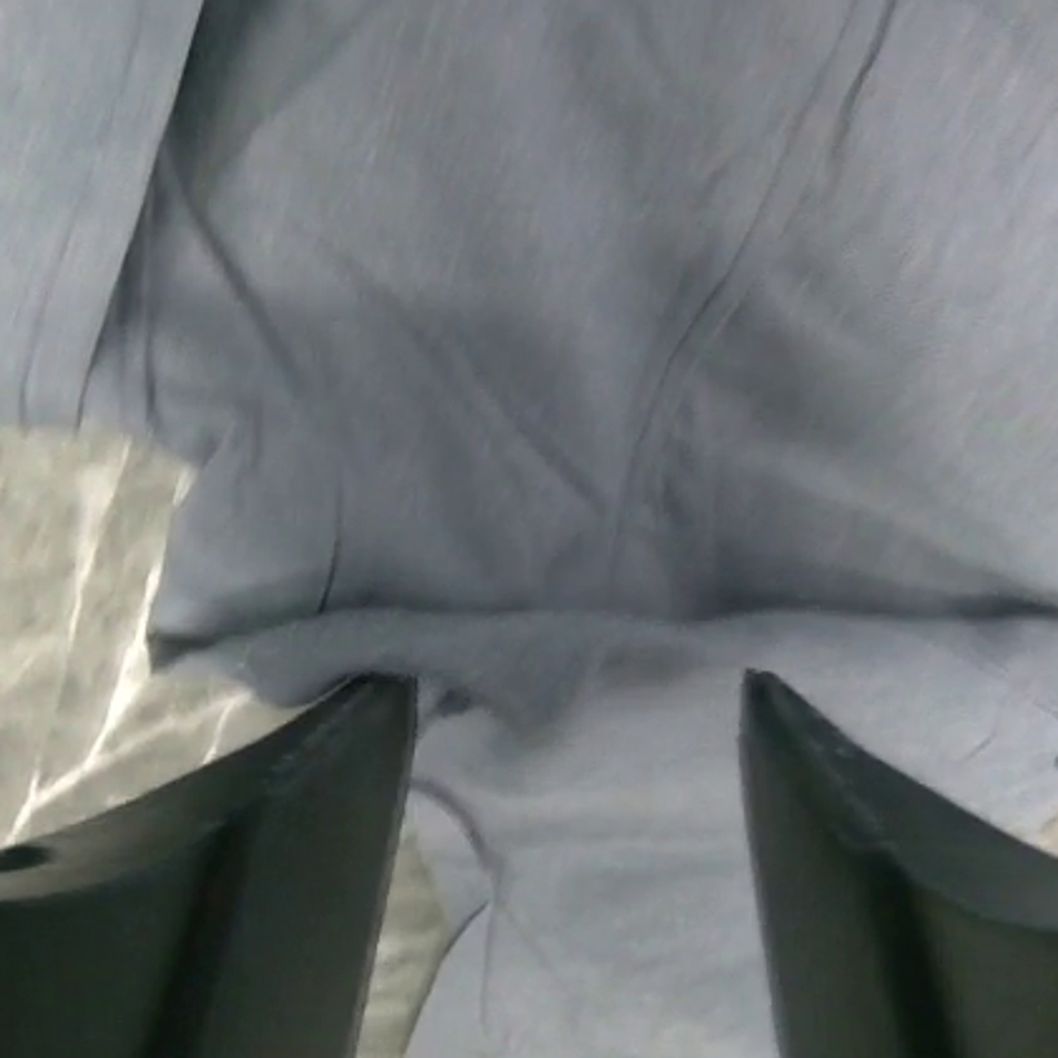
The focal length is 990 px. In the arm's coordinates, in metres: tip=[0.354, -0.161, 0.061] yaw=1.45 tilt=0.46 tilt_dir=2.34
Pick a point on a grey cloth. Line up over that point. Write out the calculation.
Grey cloth: pixel (581, 312)
Going straight down, the gripper lands at: (513, 542)
Offset right in the image ≈ 0.013 m
Offset up in the image ≈ 0.045 m
Image right, in the arm's axes = (cos(yaw), sin(yaw)) = (cos(1.45), sin(1.45)) = (0.121, 0.993)
Image up, in the arm's axes = (-sin(yaw), cos(yaw)) = (-0.993, 0.121)
Move = offset right × image right + offset up × image up = 0.013 × (0.121, 0.993) + 0.045 × (-0.993, 0.121) = (-0.043, 0.018) m
New position = tip + move = (0.354, -0.161) + (-0.043, 0.018) = (0.311, -0.143) m
Distance to move = √((-0.043)² + 0.018²) = 0.047 m
Already lined up (within 0.02 m)? 0.047 ≥ 0.02, so no
